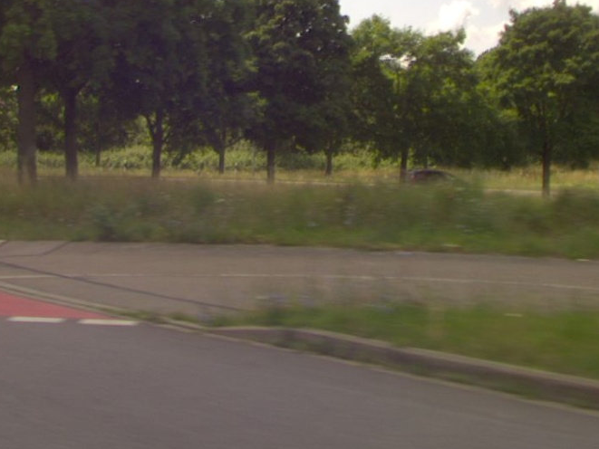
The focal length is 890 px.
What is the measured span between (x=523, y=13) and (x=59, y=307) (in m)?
58.8

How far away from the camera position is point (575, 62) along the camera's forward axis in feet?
193

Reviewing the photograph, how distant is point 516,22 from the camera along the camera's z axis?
63547mm

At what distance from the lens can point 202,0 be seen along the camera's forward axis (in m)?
23.1

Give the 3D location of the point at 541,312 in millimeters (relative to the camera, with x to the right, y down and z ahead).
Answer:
(1926, 671, 7690)

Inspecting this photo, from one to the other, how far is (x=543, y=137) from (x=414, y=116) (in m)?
9.66

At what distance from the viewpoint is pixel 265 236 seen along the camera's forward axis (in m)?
13.8

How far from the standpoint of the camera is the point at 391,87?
56385mm

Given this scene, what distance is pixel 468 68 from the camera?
57.1 metres

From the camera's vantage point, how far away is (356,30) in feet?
189

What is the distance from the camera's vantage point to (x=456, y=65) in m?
57.2

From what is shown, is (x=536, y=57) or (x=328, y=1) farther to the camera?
(x=536, y=57)

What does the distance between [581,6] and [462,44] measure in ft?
33.3

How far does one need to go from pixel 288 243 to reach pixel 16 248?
4.56 metres

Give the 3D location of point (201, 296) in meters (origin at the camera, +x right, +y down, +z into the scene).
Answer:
(-1.08, 0.76, 9.83)

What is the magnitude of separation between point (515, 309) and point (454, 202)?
20.8 feet

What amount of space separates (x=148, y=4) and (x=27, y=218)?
8.86 m

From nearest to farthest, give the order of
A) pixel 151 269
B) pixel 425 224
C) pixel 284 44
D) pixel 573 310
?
pixel 573 310
pixel 151 269
pixel 425 224
pixel 284 44

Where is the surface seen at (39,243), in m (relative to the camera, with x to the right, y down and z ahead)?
(-4.45, 0.32, 14.88)

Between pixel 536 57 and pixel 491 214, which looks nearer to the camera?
pixel 491 214

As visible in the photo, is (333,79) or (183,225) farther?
(333,79)

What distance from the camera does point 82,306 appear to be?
9.47 meters

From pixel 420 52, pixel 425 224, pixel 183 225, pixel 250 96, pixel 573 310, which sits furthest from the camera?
pixel 420 52
